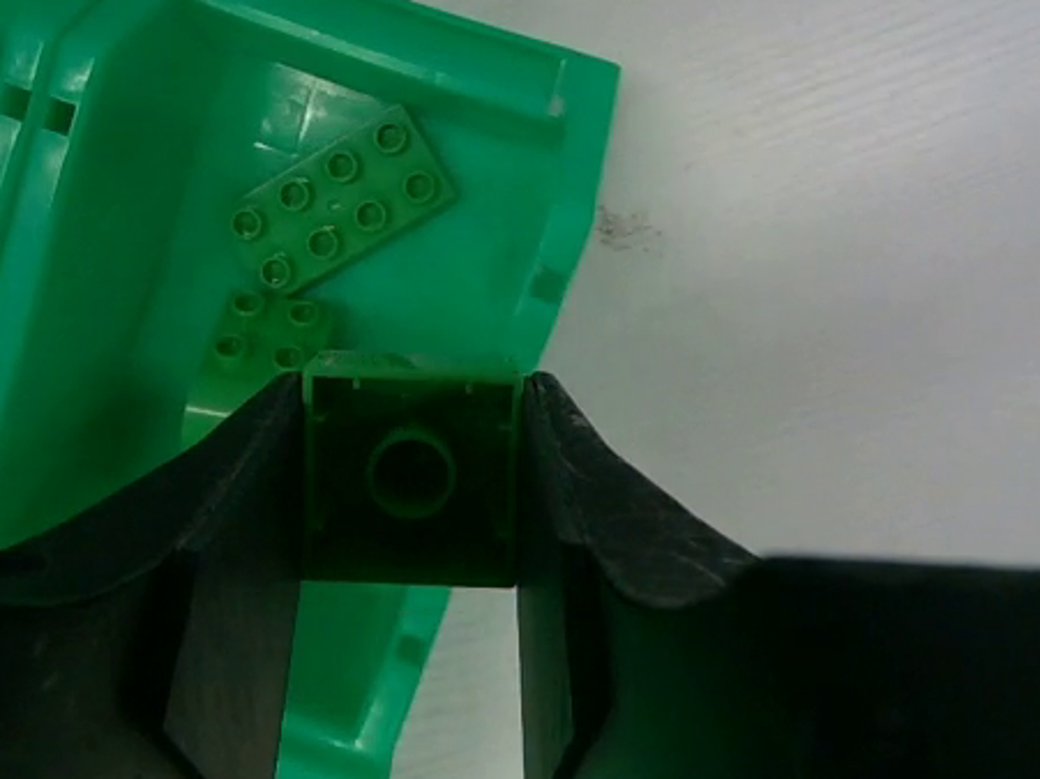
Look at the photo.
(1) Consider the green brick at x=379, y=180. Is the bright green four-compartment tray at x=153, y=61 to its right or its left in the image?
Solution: left
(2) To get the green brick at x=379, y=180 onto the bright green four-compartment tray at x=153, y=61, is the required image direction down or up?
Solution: up
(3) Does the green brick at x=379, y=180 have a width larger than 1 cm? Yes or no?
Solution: yes
